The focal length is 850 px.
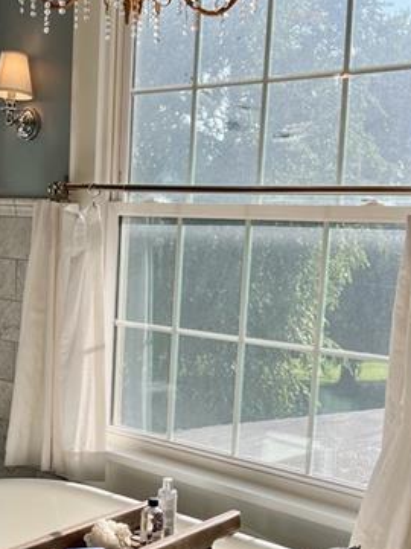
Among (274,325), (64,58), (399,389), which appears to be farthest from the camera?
(64,58)

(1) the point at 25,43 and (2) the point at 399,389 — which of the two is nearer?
(2) the point at 399,389

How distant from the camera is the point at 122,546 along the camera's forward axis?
2.53 m

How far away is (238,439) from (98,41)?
1598 millimetres

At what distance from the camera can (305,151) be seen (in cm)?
285

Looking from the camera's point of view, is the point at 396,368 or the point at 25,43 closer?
the point at 396,368

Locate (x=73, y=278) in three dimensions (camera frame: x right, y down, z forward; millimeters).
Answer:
(-499, 15, 3189)

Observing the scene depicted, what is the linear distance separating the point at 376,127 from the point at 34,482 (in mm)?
1710

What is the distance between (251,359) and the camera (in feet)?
9.68

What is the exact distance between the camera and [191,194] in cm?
310

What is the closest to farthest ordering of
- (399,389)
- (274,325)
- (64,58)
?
(399,389)
(274,325)
(64,58)

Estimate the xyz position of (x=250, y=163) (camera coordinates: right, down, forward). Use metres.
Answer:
(0.15, -0.37, 2.96)

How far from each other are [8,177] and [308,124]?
4.56ft

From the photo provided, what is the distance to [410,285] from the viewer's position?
7.93 feet

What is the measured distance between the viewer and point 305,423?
9.28ft

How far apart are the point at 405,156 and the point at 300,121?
1.29 feet

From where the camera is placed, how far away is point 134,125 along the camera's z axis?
10.8ft

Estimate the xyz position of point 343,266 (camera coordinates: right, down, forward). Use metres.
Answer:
(0.44, -0.02, 2.74)

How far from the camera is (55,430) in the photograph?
3.21 meters

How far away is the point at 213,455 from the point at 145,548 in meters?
0.66

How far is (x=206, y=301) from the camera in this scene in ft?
10.1

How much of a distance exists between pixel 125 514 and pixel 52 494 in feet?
1.37

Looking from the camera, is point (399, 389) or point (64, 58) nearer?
point (399, 389)
